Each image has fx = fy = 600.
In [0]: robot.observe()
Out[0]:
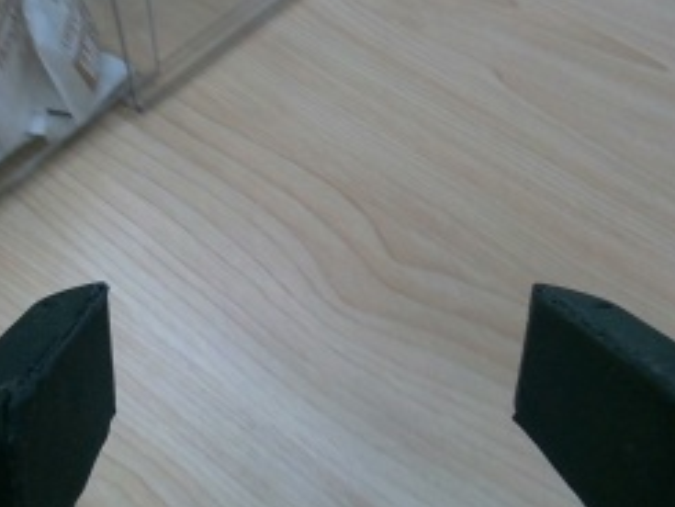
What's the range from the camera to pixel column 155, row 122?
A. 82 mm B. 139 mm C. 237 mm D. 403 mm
C.
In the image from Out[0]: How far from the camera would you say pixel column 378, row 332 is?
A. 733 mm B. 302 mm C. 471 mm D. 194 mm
D.
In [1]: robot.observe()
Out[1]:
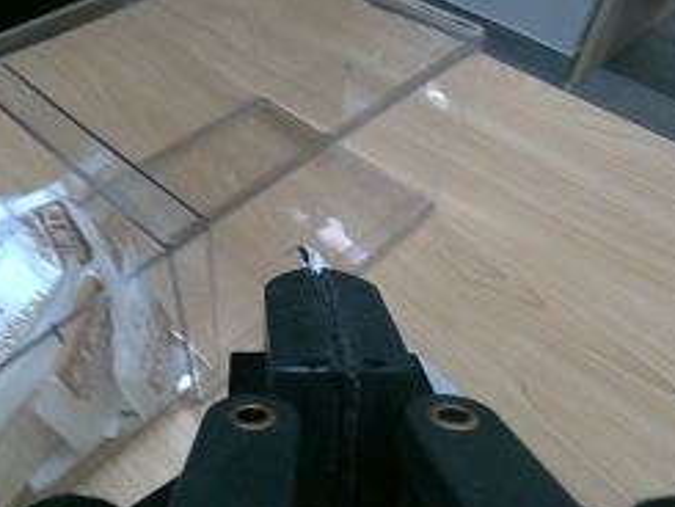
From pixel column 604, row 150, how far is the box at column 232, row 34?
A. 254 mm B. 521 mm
A.
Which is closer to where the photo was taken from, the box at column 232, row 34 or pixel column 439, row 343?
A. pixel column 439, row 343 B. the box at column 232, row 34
A.
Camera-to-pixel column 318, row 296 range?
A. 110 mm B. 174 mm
A.
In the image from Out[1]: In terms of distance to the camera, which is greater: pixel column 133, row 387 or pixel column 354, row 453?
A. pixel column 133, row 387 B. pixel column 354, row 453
A.
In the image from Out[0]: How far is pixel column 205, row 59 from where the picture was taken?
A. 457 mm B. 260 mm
B.
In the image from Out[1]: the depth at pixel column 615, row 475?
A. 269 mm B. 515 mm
A.
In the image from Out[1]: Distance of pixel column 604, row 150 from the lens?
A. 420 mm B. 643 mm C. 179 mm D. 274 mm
A.
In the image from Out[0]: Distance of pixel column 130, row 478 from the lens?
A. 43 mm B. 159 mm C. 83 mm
B.
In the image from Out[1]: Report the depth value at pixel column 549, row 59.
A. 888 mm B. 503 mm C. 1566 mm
C.
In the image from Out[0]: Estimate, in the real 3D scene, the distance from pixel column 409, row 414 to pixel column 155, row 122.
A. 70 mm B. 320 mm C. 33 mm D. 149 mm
D.
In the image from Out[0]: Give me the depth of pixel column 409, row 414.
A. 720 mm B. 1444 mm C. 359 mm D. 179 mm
D.
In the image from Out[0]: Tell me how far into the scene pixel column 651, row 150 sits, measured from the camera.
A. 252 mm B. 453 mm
A.
